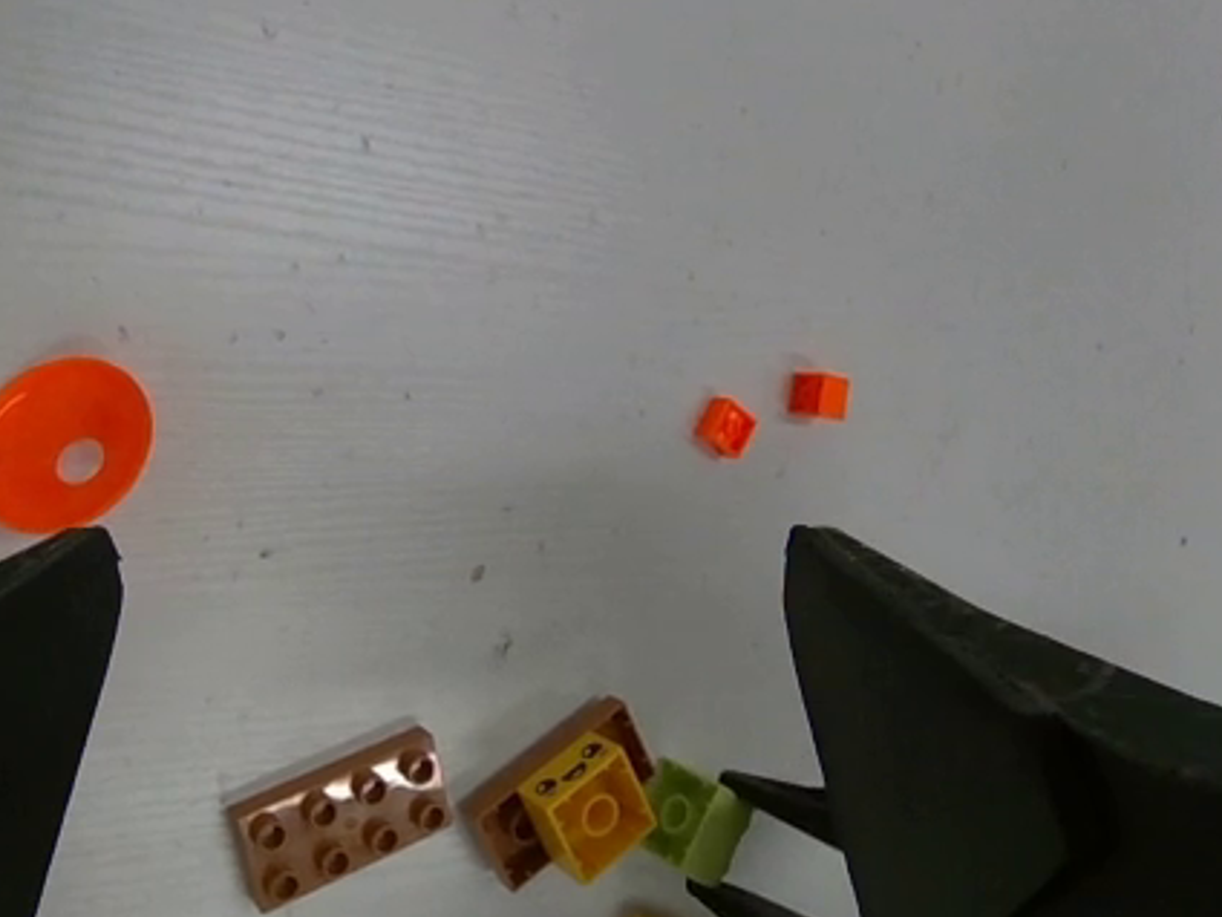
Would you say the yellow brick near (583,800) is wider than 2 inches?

no

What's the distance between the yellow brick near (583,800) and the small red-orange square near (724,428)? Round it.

approx. 5 inches

